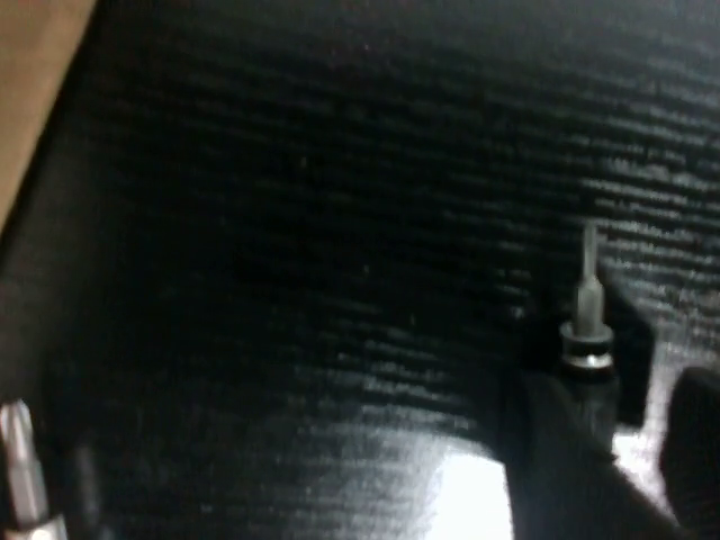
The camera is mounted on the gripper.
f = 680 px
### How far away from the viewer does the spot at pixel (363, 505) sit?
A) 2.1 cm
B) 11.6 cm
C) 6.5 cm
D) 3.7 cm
B

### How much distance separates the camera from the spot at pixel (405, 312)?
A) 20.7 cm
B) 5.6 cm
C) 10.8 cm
C

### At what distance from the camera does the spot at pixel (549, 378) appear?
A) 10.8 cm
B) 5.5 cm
A

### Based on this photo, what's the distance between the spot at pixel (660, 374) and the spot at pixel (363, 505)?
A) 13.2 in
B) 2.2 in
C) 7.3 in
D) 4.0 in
B

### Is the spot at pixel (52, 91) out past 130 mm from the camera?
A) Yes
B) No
B

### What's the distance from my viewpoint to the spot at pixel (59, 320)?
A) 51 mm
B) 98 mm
B

